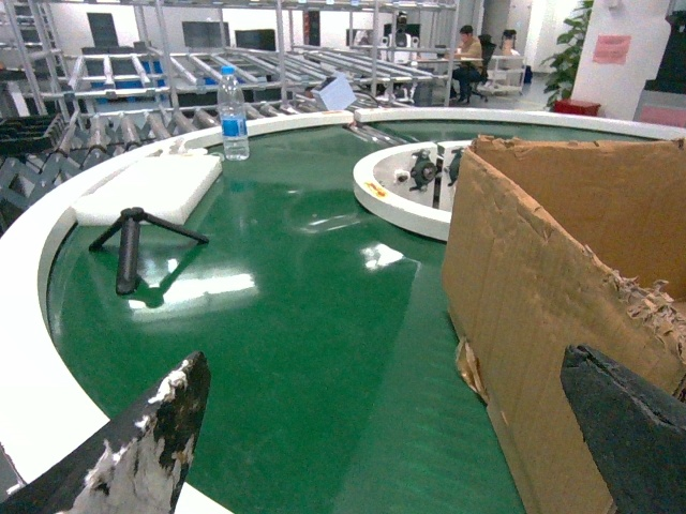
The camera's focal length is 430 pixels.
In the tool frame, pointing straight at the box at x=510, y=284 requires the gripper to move down.
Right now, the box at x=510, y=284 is 234 millimetres from the gripper tips.
